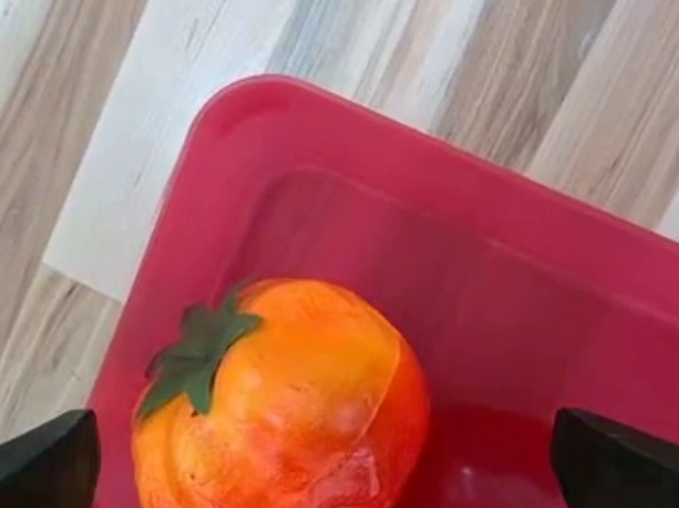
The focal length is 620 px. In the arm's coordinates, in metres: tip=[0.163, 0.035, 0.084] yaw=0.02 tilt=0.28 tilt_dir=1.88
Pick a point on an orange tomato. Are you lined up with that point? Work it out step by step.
Orange tomato: at (274, 472)
Where the gripper would land: (326, 422)
Offset right in the picture ≈ -0.010 m
Offset up in the picture ≈ -0.012 m
Picture right, in the arm's axes = (cos(yaw), sin(yaw)) = (cos(0.02), sin(0.02)) = (1.000, 0.020)
Picture up, in the arm's axes = (-sin(yaw), cos(yaw)) = (-0.020, 1.000)
Move = offset right × picture right + offset up × picture up = -0.010 × (1.000, 0.020) + (-0.012) × (-0.020, 1.000) = (-0.010, -0.012) m
Target = tip + move = (0.163, 0.035) + (-0.010, -0.012) = (0.153, 0.023) m
Distance to move = √((-0.010)² + (-0.012)²) = 0.016 m
Lined up (within 0.02 m)? 0.016 < 0.02, so yes
